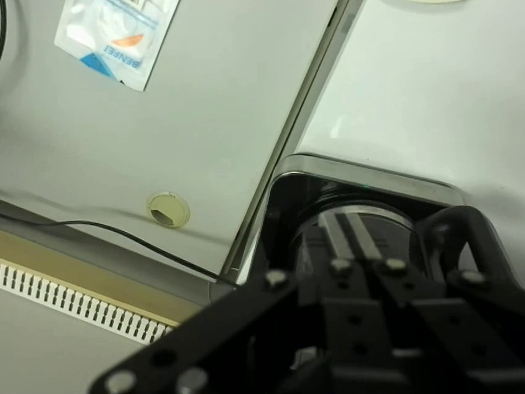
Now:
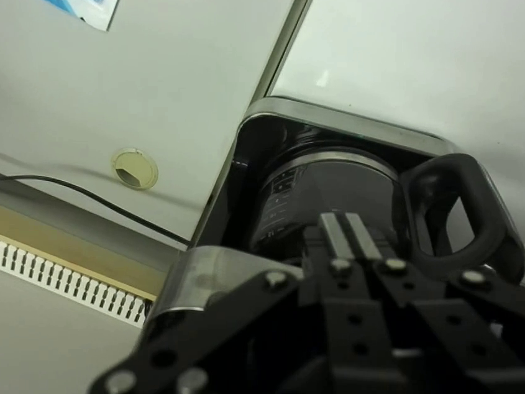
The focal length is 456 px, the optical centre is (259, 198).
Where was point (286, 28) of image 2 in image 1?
[305, 84]
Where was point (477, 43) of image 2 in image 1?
[478, 105]
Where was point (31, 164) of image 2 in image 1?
[72, 208]
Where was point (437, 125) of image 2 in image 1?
[446, 174]
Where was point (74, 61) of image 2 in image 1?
[113, 117]
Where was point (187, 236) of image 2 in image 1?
[216, 270]
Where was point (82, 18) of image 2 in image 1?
[121, 81]
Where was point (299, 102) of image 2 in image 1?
[322, 159]
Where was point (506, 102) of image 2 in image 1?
[506, 153]
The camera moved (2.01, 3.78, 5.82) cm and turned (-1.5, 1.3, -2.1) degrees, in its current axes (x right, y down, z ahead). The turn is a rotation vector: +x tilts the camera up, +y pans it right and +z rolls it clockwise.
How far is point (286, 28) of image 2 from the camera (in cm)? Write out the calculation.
In image 1: (305, 84)
Lens distortion: small
With the camera's turn undone = (305, 84) rotated by (1.5, -1.3, 2.1) degrees = (299, 73)
Shift in y = 73 - 28 = 45 px
Pixels from centre = 73 - 198 = -125 px
Depth = (focal length * move down - pixels from centre * move ahead) / shift = (456 * 3.78 - (-125) * 5.82) / 45 = (1723.68 - (-727.5)) / 45 = 2451.18 / 45 = 54.5 cm
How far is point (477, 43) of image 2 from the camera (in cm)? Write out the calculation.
In image 1: (478, 105)
Lens distortion: small
With the camera's turn undone = (478, 105) rotated by (1.5, -1.3, 2.1) degrees = (470, 101)
Shift in y = 101 - 43 = 58 px
Pixels from centre = 101 - 198 = -97 px
Depth = (focal length * move down - pixels from centre * move ahead) / shift = (456 * 3.78 - (-97) * 5.82) / 58 = (1723.68 - (-564.54)) / 58 = 2288.22 / 58 = 39.5 cm
